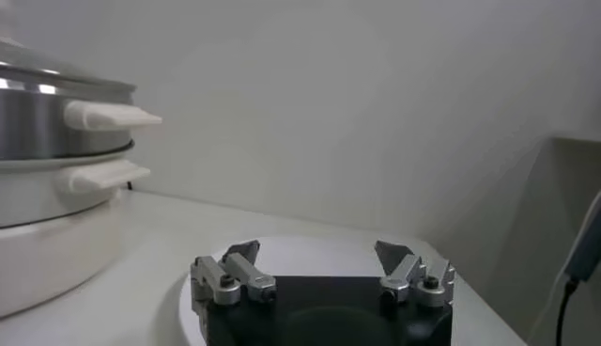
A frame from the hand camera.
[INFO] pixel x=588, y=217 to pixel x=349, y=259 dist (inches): 15.5
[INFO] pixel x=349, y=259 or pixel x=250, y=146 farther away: pixel x=250, y=146
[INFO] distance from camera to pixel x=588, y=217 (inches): 19.5
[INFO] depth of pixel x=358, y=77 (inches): 24.1
